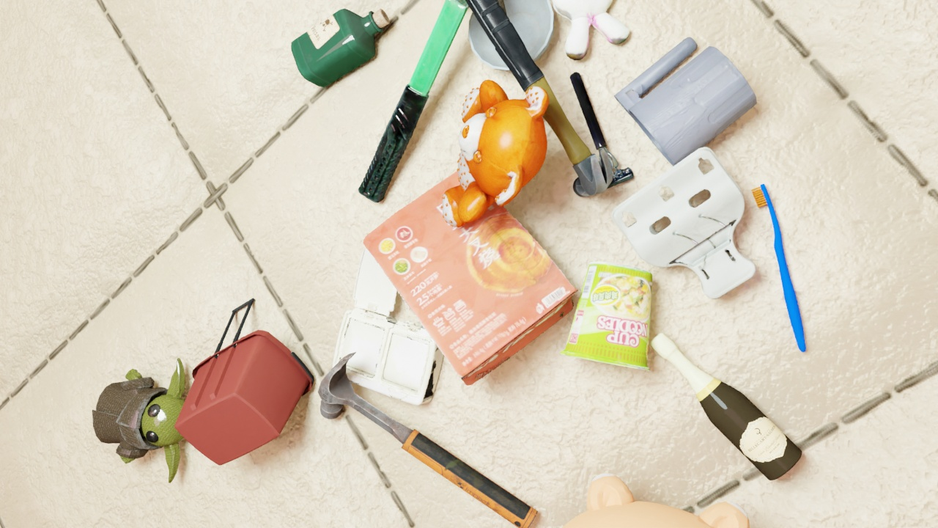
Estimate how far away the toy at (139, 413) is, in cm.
100.4
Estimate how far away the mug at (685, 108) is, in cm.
72.9
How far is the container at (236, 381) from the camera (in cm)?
92.3
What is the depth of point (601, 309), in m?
0.695
